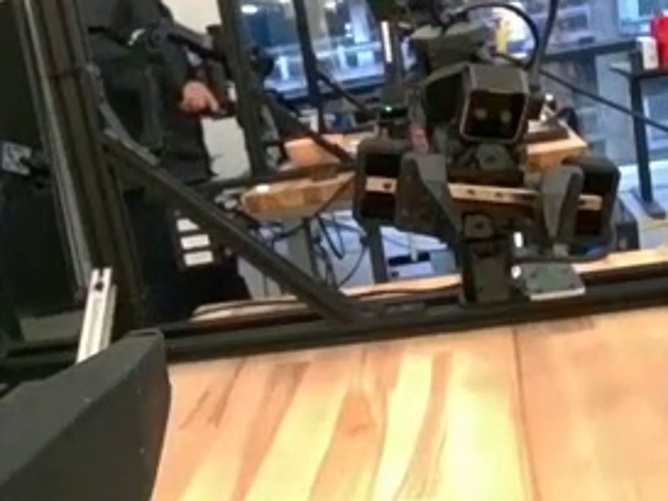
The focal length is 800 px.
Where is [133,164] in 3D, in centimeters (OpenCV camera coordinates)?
(-18.7, -8.1, 75.4)

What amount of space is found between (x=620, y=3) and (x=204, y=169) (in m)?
3.021

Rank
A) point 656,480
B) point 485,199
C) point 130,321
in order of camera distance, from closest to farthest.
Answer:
point 656,480 < point 485,199 < point 130,321

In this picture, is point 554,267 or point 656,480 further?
point 554,267

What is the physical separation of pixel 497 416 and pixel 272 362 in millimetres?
258

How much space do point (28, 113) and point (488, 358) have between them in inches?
126.57

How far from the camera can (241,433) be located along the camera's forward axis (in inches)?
24.38

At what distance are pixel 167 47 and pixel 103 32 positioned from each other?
159 mm

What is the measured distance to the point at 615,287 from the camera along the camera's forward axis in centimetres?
73.4

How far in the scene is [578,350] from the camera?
0.655m

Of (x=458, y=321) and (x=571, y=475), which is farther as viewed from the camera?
(x=458, y=321)

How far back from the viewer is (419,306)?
76.7 centimetres

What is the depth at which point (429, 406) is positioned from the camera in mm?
605

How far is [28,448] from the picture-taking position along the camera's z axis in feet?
0.242

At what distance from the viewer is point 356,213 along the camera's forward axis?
1.840ft

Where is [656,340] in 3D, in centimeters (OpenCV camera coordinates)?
(26.5, 7.4, 64.1)

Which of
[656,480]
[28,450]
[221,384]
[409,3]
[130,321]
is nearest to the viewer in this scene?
[28,450]

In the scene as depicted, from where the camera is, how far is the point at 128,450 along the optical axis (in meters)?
0.092

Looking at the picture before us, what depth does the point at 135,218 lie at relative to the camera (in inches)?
31.34

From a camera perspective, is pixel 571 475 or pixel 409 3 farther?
pixel 409 3

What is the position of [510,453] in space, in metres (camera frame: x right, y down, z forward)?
(0.115, 0.131, 0.514)

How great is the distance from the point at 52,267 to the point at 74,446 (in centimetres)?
346.8

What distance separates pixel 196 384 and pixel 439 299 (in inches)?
9.60
